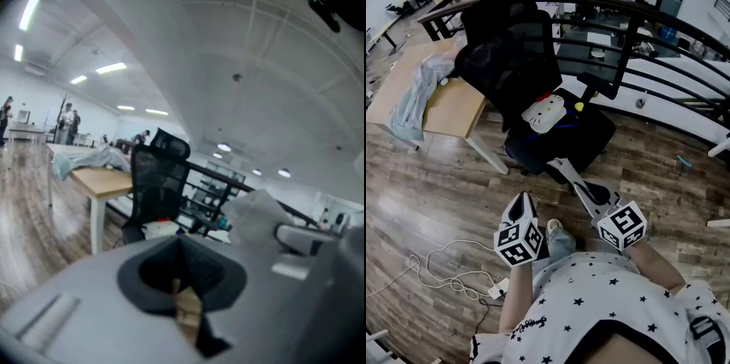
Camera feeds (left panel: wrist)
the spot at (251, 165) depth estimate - 5.94m
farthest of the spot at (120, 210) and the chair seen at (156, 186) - The spot at (120, 210)
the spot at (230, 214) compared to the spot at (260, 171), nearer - The spot at (230, 214)
